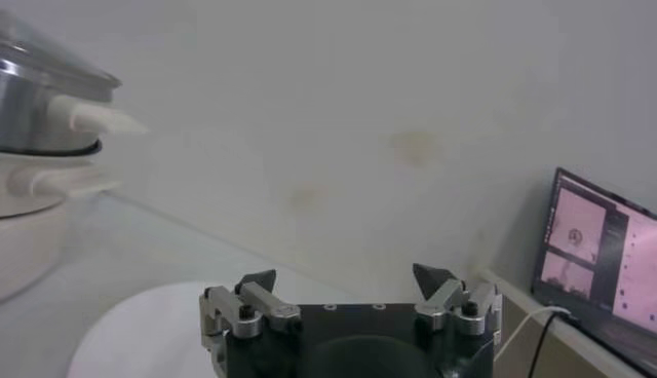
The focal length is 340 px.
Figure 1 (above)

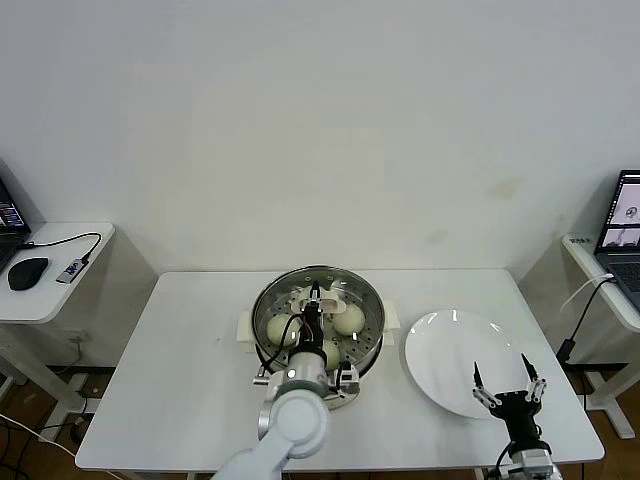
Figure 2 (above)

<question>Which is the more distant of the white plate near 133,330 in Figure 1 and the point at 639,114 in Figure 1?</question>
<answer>The point at 639,114 in Figure 1, by depth.</answer>
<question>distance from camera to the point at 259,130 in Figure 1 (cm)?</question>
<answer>Close to 64.0 centimeters.</answer>
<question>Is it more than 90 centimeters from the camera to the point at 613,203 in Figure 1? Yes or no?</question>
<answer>No</answer>
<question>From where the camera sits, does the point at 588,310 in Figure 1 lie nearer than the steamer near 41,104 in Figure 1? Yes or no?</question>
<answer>No</answer>
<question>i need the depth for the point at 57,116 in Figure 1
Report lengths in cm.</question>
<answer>It's about 25.5 centimeters away.</answer>
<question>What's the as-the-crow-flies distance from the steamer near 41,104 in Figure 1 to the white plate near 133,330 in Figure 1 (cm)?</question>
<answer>Close to 20.9 centimeters.</answer>
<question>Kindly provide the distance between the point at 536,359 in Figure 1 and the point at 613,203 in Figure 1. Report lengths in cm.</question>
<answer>They're about 39.4 centimeters apart.</answer>
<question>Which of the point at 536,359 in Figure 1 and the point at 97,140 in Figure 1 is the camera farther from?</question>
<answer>Looks like the point at 536,359 in Figure 1.</answer>
